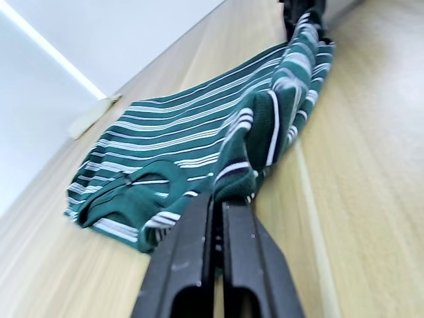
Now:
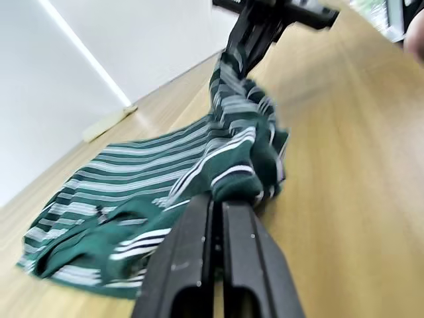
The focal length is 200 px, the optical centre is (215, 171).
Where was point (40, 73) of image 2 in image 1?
[9, 73]
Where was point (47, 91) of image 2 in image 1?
[19, 91]
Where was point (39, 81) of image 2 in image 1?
[9, 81]
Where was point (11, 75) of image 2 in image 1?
out of view
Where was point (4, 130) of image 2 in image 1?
out of view
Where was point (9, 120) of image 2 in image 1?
out of view
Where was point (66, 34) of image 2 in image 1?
[29, 30]
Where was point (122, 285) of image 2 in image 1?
hidden
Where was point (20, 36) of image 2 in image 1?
out of view
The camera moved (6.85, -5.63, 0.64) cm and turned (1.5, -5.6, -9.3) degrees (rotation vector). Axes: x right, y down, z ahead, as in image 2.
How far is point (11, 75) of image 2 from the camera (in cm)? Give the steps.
In image 1: out of view, so can't triangulate
Estimated depth ≈ 62.4 cm
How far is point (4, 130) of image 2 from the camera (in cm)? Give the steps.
In image 1: out of view, so can't triangulate
Estimated depth ≈ 59.1 cm
